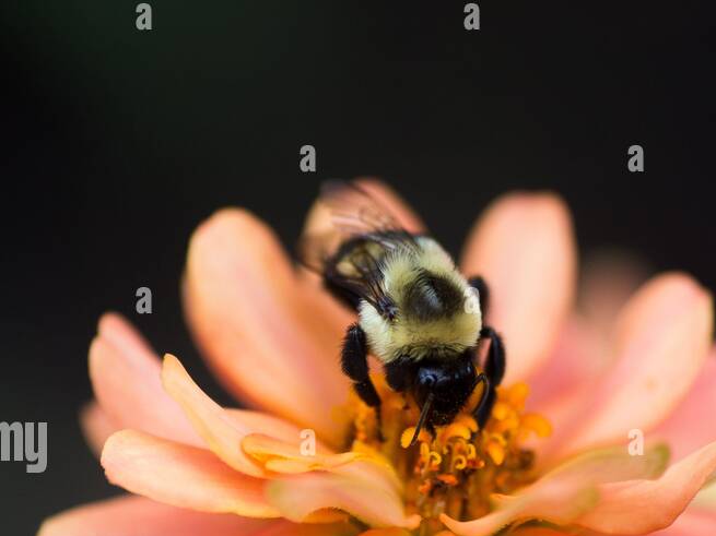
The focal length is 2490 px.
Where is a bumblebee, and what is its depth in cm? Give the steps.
Location: (403, 308)
Edges: (324, 186), (482, 423)
Span in the image = √((482 - 324)² + (423 - 186)²) = 285 px
Physical span ≈ 1.8 cm
Depth = focal length · physical span / span in the image = 2490 · 1.8 / 285 = 15.7 cm
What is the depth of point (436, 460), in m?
0.161
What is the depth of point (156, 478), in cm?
14.6
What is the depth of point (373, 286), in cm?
16.4
